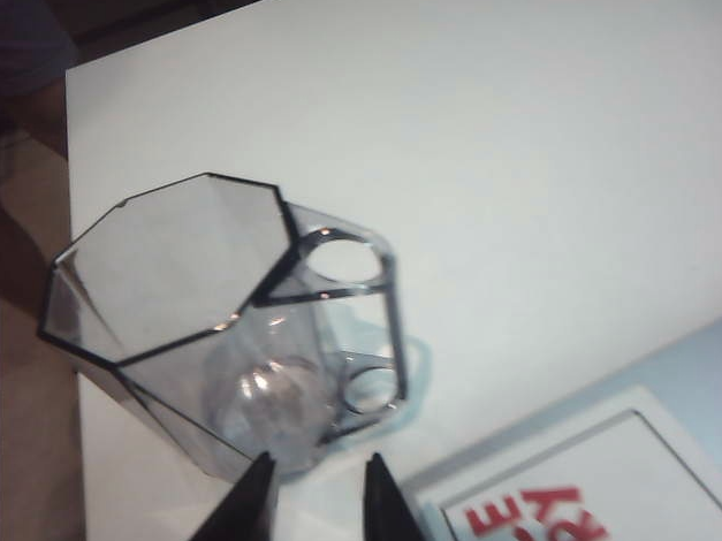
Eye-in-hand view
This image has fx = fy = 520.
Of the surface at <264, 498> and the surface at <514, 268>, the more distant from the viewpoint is the surface at <514, 268>.
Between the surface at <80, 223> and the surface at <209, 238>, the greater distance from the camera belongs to the surface at <80, 223>.
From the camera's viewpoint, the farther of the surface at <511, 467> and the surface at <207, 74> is the surface at <207, 74>.
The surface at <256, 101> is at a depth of 45.4 cm.
